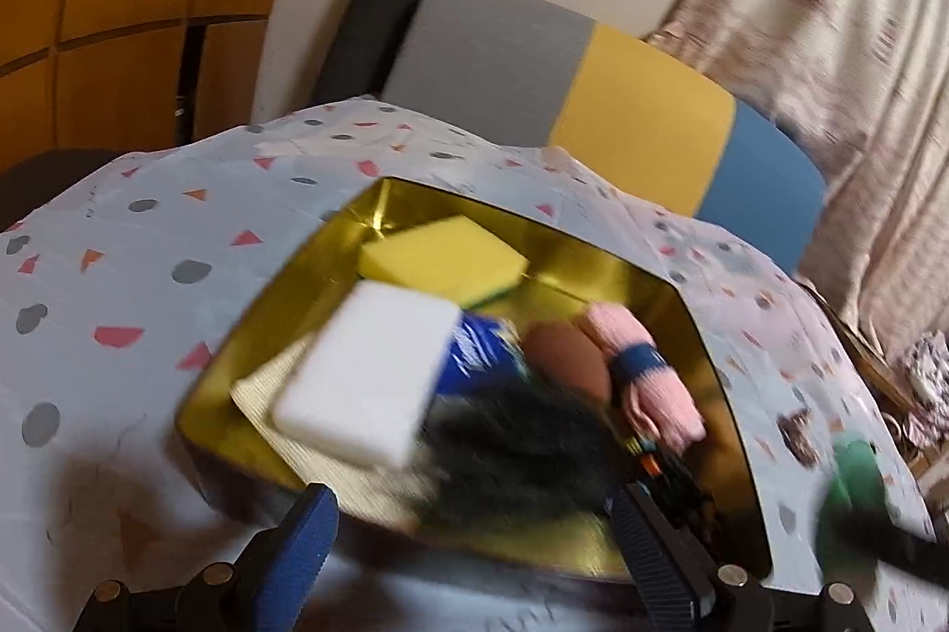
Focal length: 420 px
- Sliding a ruler held flat across the picture from its bottom edge upward, which of the white sponge block at (358,392) or the yellow sponge at (450,259) does the ruler reach first?
a. the white sponge block
b. the yellow sponge
- a. the white sponge block
- For the yellow sponge at (450,259) and the white sponge block at (358,392) to be equally far from the camera by moving only the white sponge block at (358,392), should the white sponge block at (358,392) go away from the camera or toward the camera?
a. toward the camera
b. away from the camera
- b. away from the camera
- In pixel coordinates with the origin at the top-left and y increasing downward, which has the smaller y value: the white sponge block at (358,392) or the yellow sponge at (450,259)?
a. the yellow sponge
b. the white sponge block
- a. the yellow sponge
- To keep the pink roll in the shot while discarding one half, left or right, which half goes?
a. left
b. right
- a. left
- Dragging a cursor across the photo from the right edge to the left edge, which would it pass first, the white sponge block at (358,392) or the pink roll?
a. the white sponge block
b. the pink roll
- b. the pink roll
- In the camera image, which way does the gripper travel when it goes straight from the brown egg-shaped sponge at (557,348) over to the white sponge block at (358,392): right or left?
a. left
b. right
- a. left
